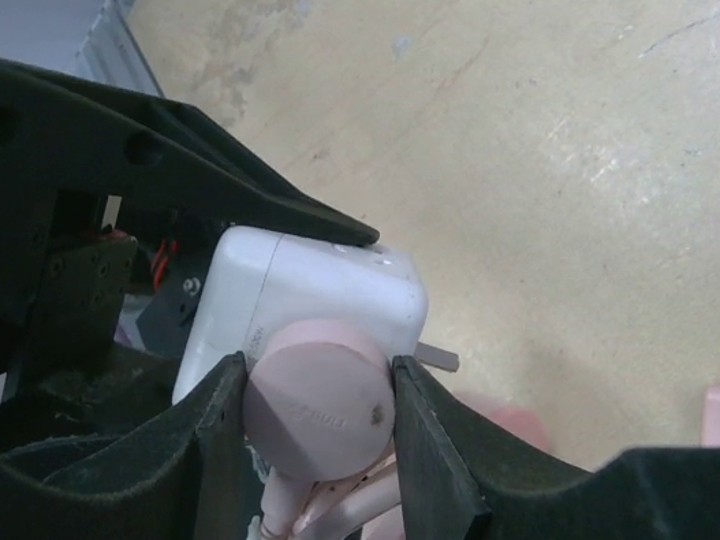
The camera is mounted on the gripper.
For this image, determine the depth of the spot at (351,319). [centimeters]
15 cm
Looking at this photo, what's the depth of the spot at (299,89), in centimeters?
43 cm
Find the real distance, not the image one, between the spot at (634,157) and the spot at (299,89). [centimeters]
24 cm
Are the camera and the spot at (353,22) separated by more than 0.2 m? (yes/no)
Yes
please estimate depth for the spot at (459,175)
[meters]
0.34 m
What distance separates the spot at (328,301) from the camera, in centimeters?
15 cm
